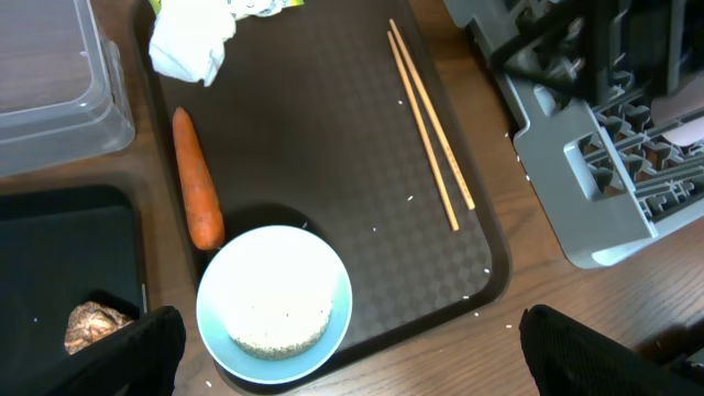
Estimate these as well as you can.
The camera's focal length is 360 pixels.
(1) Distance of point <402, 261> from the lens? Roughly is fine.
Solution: Estimated at 36 cm.
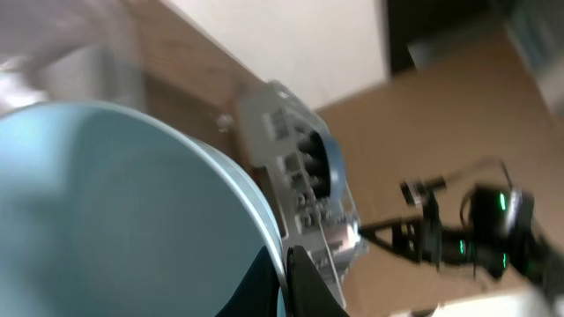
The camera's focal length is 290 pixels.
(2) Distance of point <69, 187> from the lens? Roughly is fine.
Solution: Estimated at 12 cm.
